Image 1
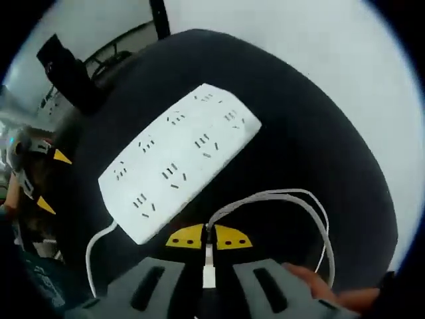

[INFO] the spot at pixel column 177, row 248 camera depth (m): 0.072
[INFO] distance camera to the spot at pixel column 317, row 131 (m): 0.181
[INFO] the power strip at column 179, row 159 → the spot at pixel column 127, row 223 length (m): 0.090
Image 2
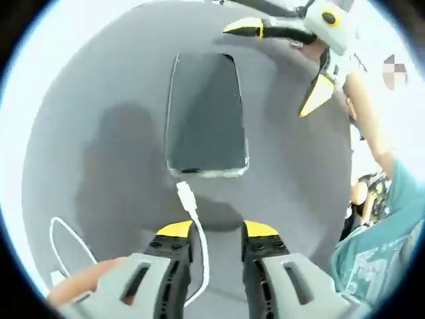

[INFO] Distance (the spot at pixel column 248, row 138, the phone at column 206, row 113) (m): 0.049
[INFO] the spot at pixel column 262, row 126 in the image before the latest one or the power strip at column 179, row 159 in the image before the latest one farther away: spot at pixel column 262, row 126 in the image before the latest one
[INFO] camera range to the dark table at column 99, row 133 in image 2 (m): 0.117
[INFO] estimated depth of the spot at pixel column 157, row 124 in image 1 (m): 0.157
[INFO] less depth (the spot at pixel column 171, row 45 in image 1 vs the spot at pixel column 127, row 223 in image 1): spot at pixel column 127, row 223 in image 1
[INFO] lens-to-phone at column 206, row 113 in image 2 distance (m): 0.134
